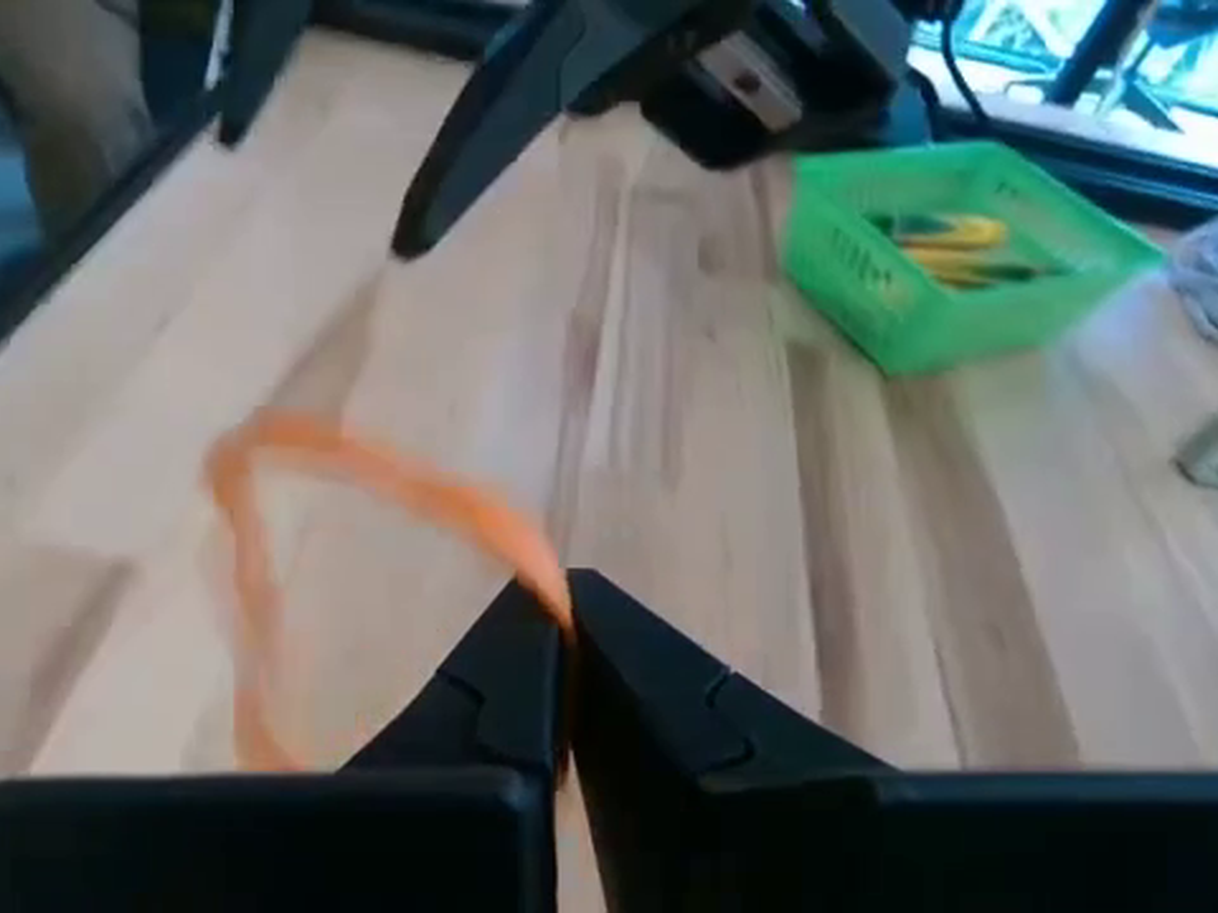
Give me the width of the green basket at (858, 254), please. A rough figure will do.
The breadth of the green basket at (858, 254) is about 17 cm.
